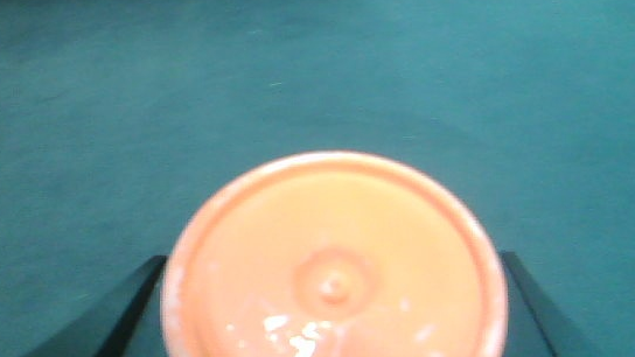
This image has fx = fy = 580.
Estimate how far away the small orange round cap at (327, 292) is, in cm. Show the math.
Real size: about 5.1 cm
Edges: (162, 292), (504, 292)
Size in pixels = 504 - 162 = 342 px
Depth = focal length * real size / size in pixels = 580 * 5.1 / 342 = 8.6 cm
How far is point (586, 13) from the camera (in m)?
0.784
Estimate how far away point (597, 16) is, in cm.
77.6
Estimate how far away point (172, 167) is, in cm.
57.8
